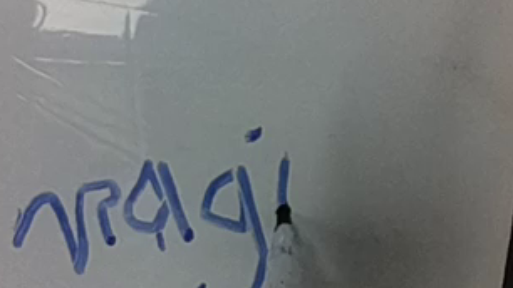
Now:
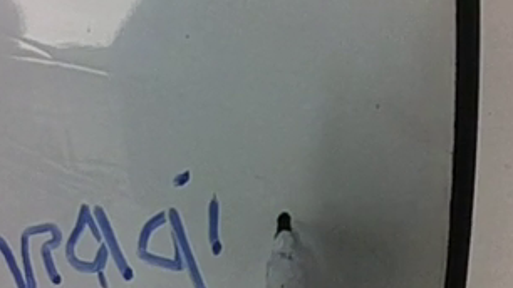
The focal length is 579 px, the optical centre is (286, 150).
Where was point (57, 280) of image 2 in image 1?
[112, 241]
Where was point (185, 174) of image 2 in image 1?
[257, 131]
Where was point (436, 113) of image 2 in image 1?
[512, 76]
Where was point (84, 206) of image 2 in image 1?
[147, 162]
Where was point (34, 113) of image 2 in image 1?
[99, 60]
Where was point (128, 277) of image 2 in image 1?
[188, 238]
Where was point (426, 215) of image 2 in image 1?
[497, 182]
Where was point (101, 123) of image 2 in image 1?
[171, 73]
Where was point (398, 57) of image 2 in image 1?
[477, 18]
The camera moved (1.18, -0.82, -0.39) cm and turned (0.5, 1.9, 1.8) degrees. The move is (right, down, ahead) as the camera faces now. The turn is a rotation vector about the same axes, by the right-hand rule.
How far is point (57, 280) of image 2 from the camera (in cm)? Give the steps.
Match in image 1: (112, 241)
Lens distortion: too large to triangulate
Depth ≈ 13.3 cm
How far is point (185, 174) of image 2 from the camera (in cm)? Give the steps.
Match in image 1: (257, 131)
Lens distortion: small
Corrected for the turn = (257, 131) rotated by (-0.5, -1.9, -1.8) degrees = (237, 137)
Shift in x = 237 - 185 = 52 px
Pixels from centre = 237 - 286 = -49 px
Depth = (focal length * move right - pixels from centre * move ahead) / shift = (579 * 1.18 - (-49) * (-0.39)) / 52 = (683.22 - 19.11) / 52 = 664.11 / 52 = 12.8 cm
